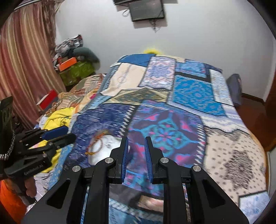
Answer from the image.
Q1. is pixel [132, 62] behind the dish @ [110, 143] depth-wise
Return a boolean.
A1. True

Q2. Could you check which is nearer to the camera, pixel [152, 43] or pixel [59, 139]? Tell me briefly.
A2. Pixel [59, 139] is in front.

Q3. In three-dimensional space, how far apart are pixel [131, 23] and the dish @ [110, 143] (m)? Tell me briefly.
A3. My estimate is 1.424 m.

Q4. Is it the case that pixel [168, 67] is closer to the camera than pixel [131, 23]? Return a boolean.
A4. True

